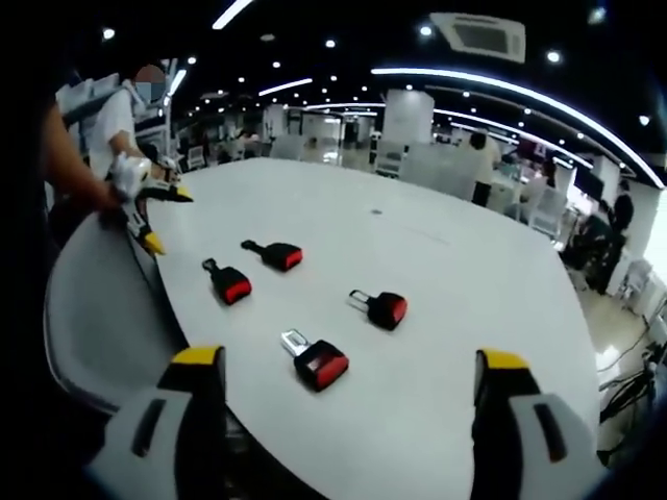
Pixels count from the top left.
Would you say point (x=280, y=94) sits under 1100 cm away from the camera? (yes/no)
yes
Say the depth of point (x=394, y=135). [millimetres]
4548
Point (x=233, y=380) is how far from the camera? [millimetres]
205
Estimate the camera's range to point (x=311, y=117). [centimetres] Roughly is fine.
526
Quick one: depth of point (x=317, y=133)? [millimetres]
5349
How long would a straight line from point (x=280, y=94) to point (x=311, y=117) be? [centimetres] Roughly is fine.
138
